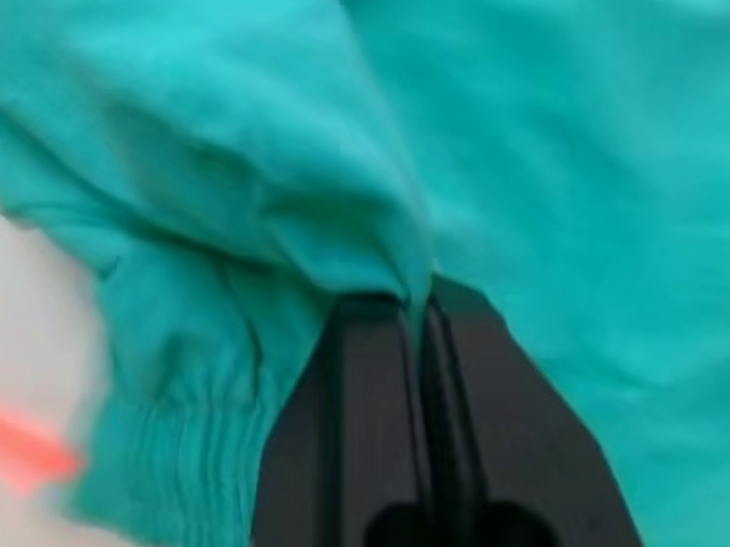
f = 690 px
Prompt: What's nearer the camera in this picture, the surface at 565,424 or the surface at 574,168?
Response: The surface at 565,424.

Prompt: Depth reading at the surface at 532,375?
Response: About 7.2 centimeters.

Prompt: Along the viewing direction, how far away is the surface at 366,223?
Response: About 8.4 centimeters.

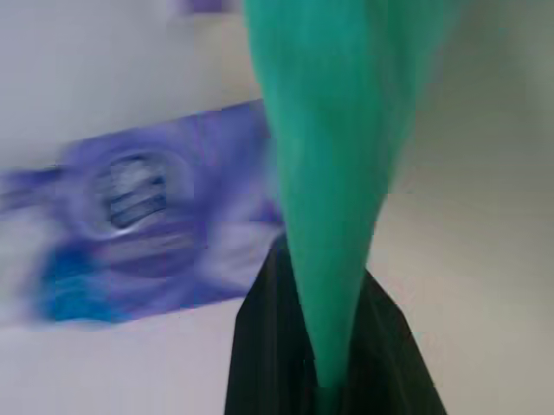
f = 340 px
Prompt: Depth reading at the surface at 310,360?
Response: About 6.2 centimeters.

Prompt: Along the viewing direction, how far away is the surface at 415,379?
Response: About 5.8 centimeters.

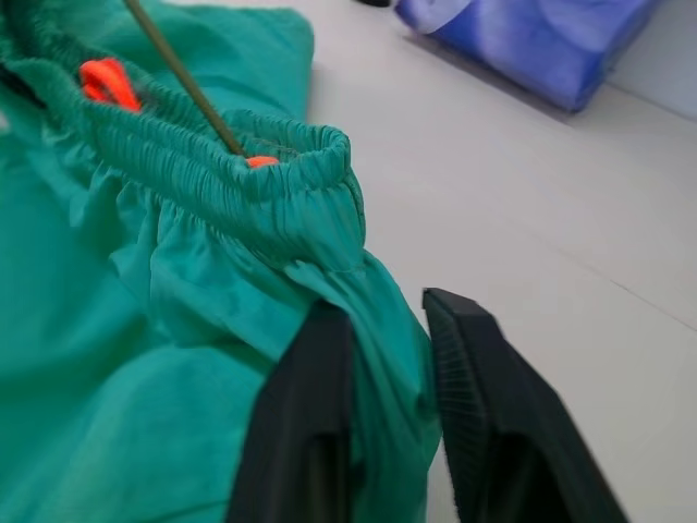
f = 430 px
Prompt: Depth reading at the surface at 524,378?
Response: About 6.8 centimeters.

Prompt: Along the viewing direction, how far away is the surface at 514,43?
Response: About 45.1 centimeters.

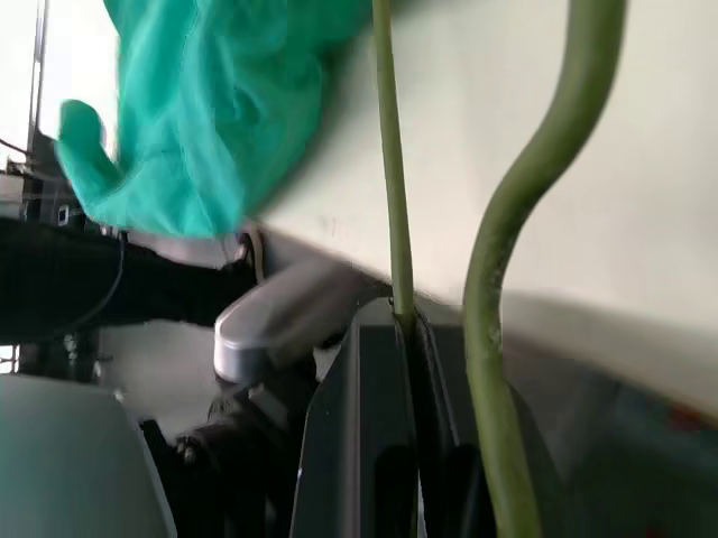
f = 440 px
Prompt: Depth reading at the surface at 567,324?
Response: About 10.4 centimeters.

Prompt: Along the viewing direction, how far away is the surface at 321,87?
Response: About 16.5 centimeters.

